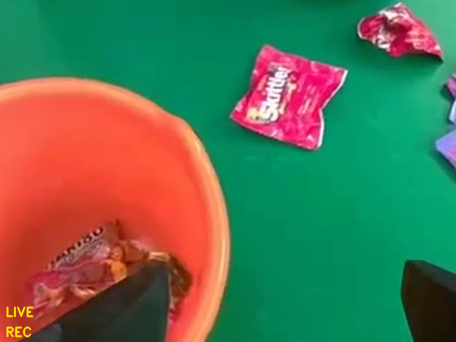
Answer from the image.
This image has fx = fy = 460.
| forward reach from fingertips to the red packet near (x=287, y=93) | 11.0 inches. |
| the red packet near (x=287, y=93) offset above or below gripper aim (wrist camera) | 0.3 inches up. |
